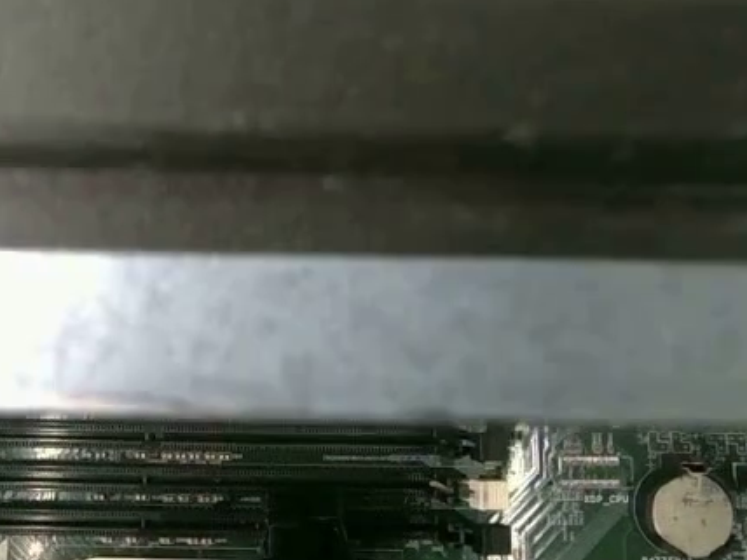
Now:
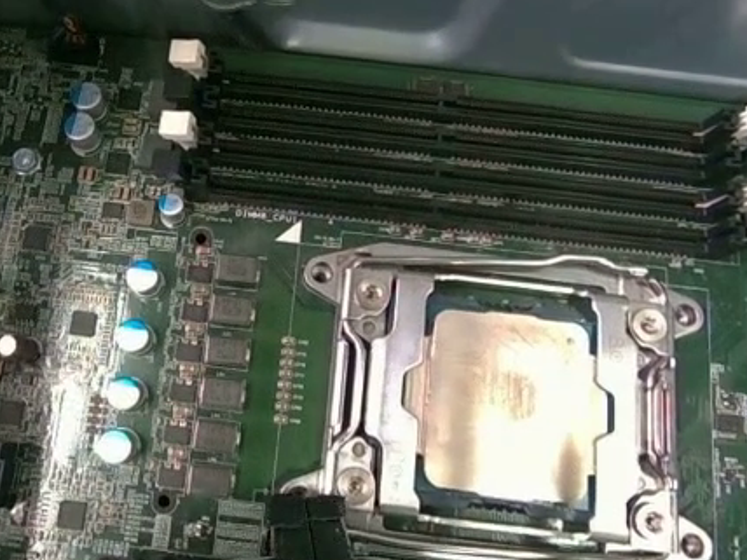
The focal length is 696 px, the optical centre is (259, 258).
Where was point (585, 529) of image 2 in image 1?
out of view
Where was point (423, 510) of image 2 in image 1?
out of view
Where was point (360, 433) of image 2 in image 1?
out of view
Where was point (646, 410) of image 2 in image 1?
out of view
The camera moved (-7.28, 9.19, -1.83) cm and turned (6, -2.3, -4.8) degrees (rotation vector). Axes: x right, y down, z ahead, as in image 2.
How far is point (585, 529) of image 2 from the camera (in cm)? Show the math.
In image 1: out of view, so can't triangulate
Depth by eye ≈ 15.9 cm
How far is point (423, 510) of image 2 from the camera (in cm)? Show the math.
In image 1: out of view, so can't triangulate
Depth by eye ≈ 16.3 cm
